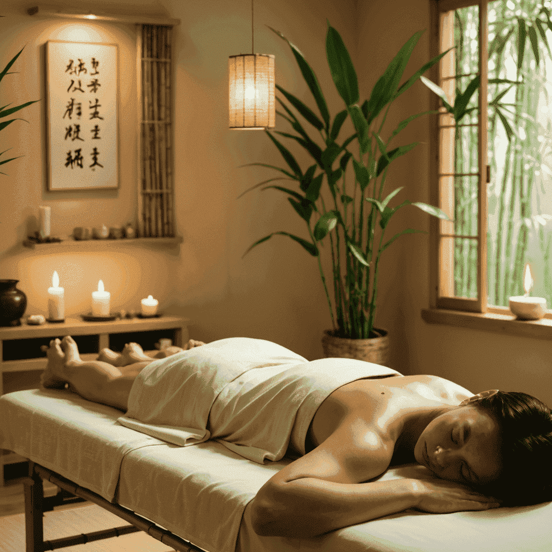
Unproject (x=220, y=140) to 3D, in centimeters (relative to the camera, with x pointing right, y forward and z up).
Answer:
(-30, 446, 73)

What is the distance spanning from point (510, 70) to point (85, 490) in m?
3.55

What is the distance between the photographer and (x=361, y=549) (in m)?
1.50

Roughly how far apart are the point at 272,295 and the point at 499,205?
1466mm

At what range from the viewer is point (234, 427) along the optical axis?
222 centimetres

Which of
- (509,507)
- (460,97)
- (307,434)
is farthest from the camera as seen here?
(460,97)

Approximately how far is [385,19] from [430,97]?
61 centimetres

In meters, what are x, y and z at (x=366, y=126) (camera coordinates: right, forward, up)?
(0.42, 3.80, 0.69)

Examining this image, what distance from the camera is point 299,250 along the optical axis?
4738 mm

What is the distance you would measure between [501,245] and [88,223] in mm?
2399

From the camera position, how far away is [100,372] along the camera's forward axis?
2.71 m

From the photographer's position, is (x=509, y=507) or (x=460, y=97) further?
(x=460, y=97)

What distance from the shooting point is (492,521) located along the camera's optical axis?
1.60 m

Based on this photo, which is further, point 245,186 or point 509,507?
point 245,186

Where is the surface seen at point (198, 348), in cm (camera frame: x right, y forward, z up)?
(-24, 260, -23)

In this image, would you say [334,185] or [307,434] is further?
[334,185]

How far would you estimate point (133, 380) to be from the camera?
103 inches

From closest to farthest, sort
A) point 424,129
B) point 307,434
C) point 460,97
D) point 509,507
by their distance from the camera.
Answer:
point 509,507
point 307,434
point 460,97
point 424,129

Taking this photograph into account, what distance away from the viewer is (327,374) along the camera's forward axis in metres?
2.11

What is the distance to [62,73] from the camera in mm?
4012

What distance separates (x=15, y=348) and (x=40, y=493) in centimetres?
154

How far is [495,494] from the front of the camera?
1.71 metres

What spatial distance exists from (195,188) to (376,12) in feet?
4.82
